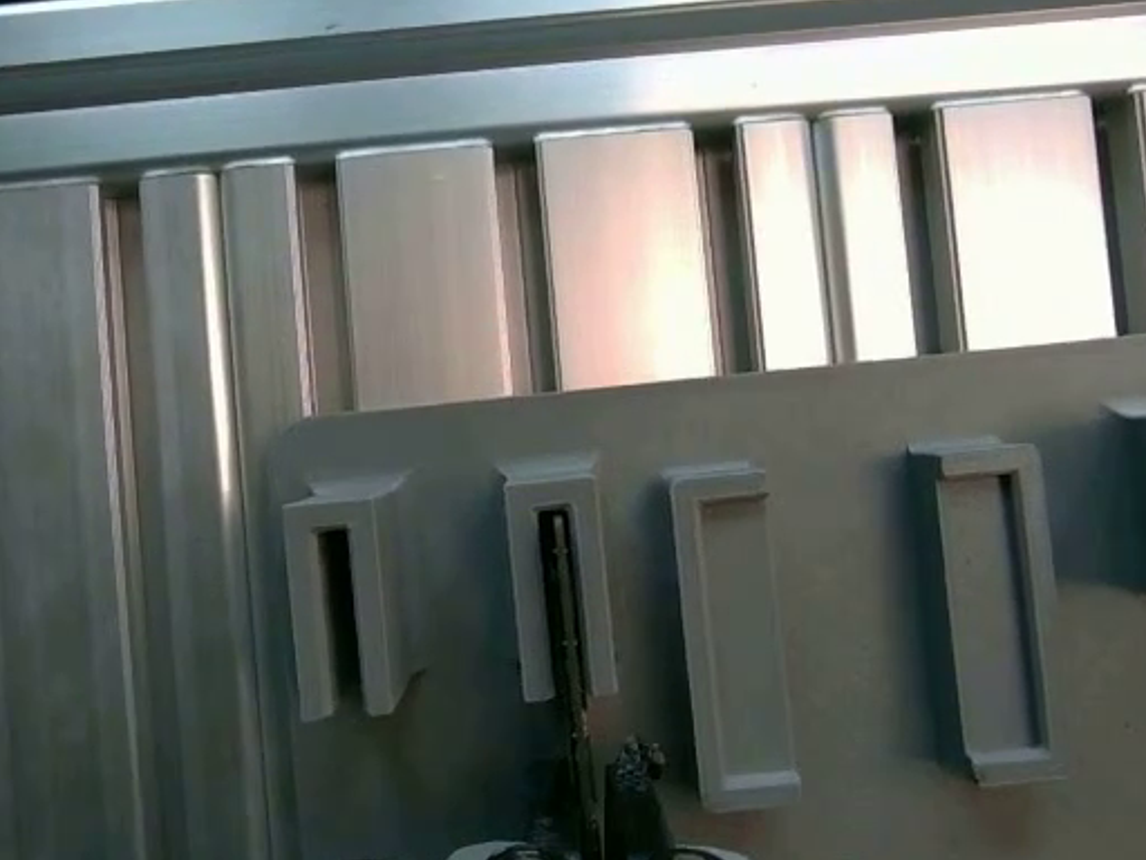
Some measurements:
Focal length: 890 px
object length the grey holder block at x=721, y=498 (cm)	6.0
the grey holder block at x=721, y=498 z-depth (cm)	15.5
